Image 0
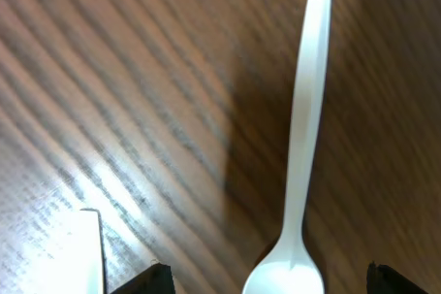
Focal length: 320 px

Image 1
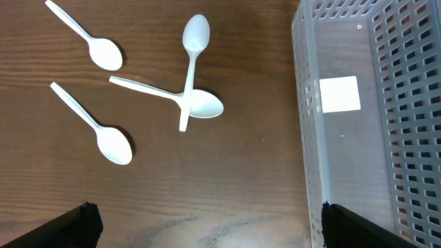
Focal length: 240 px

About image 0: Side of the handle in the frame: right.
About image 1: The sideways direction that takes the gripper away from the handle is right.
